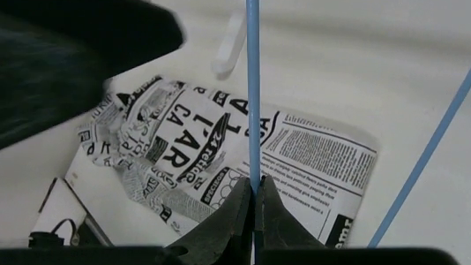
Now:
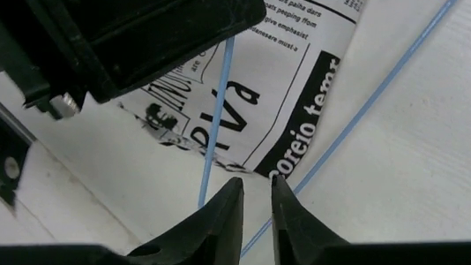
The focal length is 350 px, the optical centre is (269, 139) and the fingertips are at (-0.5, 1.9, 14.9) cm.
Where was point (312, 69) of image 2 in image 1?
[332, 225]
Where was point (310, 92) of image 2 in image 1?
[332, 241]
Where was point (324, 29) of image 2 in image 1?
[339, 200]
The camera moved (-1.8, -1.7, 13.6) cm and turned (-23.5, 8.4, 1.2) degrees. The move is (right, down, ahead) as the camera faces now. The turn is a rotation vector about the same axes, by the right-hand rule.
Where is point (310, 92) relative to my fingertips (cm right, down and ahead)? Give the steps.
Match in image 1: (332, 241)
Lens distortion: small
Corrected for the turn = (332, 241) rotated by (23.5, -8.4, -1.2) degrees = (279, 93)
Parallax in x = 279 − 310 = -31 px
Pixels from centre = 279 − 269 = 10 px
Depth = (focal length × move right − pixels from centre × move ahead) ÷ parallax = (350 × (-1.8) − 10 × 13.6) ÷ (-31) = (-630 − 136) ÷ (-31) = -766 ÷ (-31) = 24.7 cm
Right of the camera = (x − centre x) × depth ÷ focal length = (310 − 269) × 24.7 ÷ 350 = 2.9 cm
Down from the camera = (y − centre y) × depth ÷ focal length = (92 − 139) × 24.7 ÷ 350 = -3.3 cm
Offset = (right, down, depth) − fingertips = (2.9, -3.3, 24.7) − (-0.5, 1.9, 14.9) = (3.4, -5.2, 9.8) cm
Between the fingers? no
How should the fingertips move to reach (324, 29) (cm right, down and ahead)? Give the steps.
Match in image 1: (339, 200)
Lens distortion: small
Corrected for the turn = (339, 200) rotated by (23.5, -8.4, -1.2) degrees = (286, 53)
Parallax in x = 286 − 324 = -38 px
Pixels from centre = 286 − 269 = 17 px
Depth = (focal length × move right − pixels from centre × move ahead) ÷ parallax = (350 × (-1.8) − 17 × 13.6) ÷ (-38) = (-630 − 231.2) ÷ (-38) = -861.2 ÷ (-38) = 22.7 cm
Right of the camera = (x − centre x) × depth ÷ focal length = (324 − 269) × 22.7 ÷ 350 = 3.6 cm
Down from the camera = (y − centre y) × depth ÷ focal length = (29 − 139) × 22.7 ÷ 350 = -7.1 cm
Offset = (right, down, depth) − fingertips = (3.6, -7.1, 22.7) − (-0.5, 1.9, 14.9) = (4.1, -9.0, 7.8) cm
Between the fingers? no
